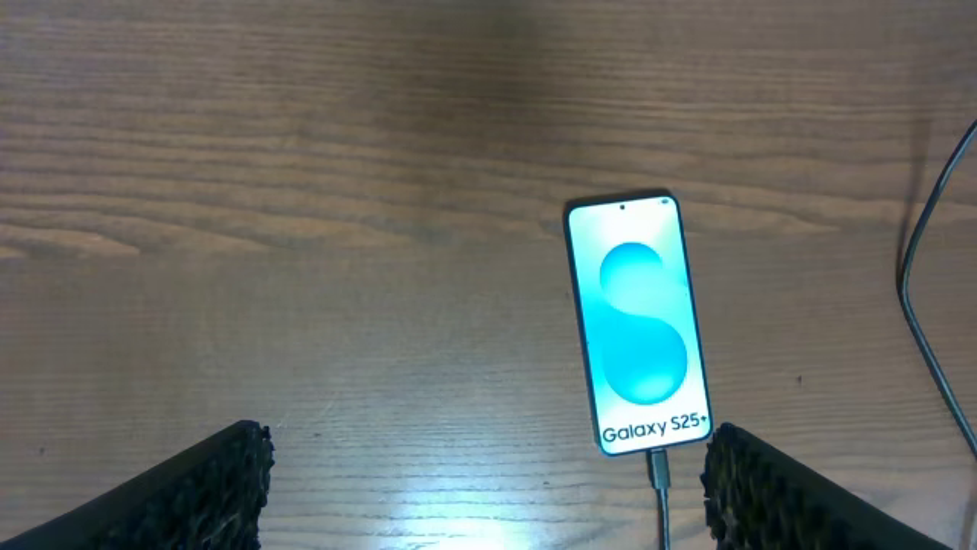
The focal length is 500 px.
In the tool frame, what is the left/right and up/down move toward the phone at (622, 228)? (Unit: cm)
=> right by 8, then down by 4
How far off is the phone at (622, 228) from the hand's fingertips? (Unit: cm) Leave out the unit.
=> 24
